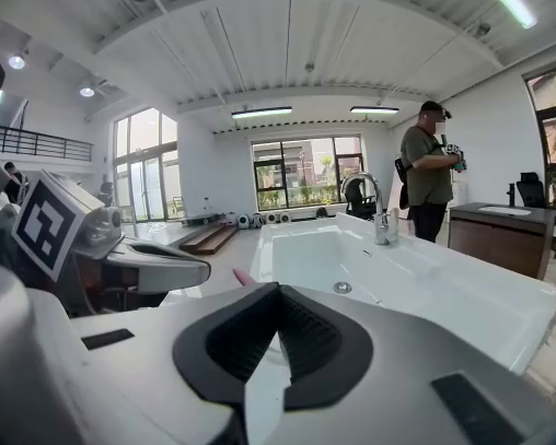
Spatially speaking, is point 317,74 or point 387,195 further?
point 387,195

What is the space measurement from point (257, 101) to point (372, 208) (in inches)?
113.00

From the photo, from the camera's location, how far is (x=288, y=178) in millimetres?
4416

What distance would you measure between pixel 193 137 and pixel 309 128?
3196 mm

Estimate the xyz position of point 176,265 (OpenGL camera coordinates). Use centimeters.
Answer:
(-9.9, -4.4, -14.9)

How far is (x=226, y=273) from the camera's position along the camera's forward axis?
198.8 cm

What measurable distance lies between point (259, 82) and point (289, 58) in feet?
2.150

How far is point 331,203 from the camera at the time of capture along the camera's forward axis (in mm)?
4480

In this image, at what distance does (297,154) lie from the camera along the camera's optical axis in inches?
167.26

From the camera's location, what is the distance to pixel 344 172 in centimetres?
430.1

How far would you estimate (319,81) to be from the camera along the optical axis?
2072 millimetres

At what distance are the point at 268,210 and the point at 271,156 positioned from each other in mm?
1493

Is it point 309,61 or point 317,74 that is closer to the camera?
point 309,61

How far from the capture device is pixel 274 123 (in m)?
3.719

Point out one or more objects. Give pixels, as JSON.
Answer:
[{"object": "toothbrush", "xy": [244, 279]}]

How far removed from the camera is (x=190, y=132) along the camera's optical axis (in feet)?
12.766

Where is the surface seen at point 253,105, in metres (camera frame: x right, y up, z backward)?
(-0.499, 2.269, -2.743)
